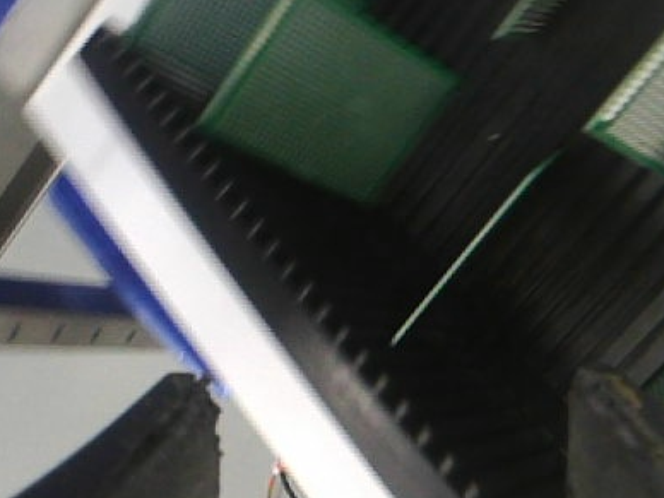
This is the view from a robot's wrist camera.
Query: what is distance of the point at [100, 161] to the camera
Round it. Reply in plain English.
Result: The depth is 44 cm.
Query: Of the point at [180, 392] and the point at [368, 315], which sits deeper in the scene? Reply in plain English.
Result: I think the point at [368, 315].
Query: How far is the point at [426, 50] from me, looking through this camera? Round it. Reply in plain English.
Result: I'd estimate 31 cm.
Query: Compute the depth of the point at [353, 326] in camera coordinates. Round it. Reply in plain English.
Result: Its depth is about 25 cm.
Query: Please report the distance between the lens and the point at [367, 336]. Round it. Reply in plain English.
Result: Depth: 25 cm.
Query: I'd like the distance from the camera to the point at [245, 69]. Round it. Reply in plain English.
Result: It's about 28 cm away.
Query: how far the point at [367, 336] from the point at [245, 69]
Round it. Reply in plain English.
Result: 10 cm
